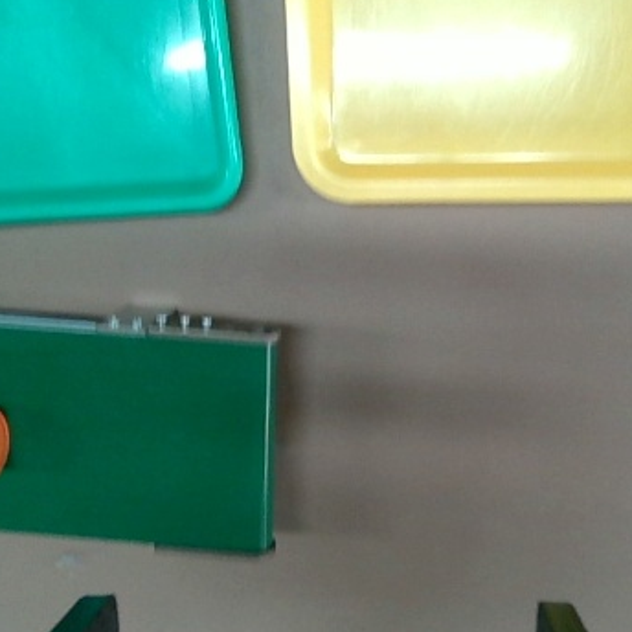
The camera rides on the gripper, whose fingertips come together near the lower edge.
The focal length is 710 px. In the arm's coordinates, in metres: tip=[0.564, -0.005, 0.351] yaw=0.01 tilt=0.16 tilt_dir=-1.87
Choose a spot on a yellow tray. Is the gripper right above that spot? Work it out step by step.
Yellow tray: pixel (484, 57)
Going straight down, the gripper lands at: (385, 311)
Offset right in the image ≈ 0.065 m
Offset up in the image ≈ 0.167 m
Image right, in the arm's axes = (cos(yaw), sin(yaw)) = (cos(0.01), sin(0.01)) = (1.000, 0.010)
Image up, in the arm's axes = (-sin(yaw), cos(yaw)) = (-0.010, 1.000)
Move = offset right * image right + offset up * image up = 0.065 * (1.000, 0.010) + 0.167 * (-0.010, 1.000) = (0.063, 0.168) m
New position = tip + move = (0.564, -0.005) + (0.063, 0.168) = (0.627, 0.163) m
Length of the move = sqrt(0.063^2 + 0.168^2) = 0.179 m
Lined up (within 0.02 m)? 0.179 >= 0.02, so no
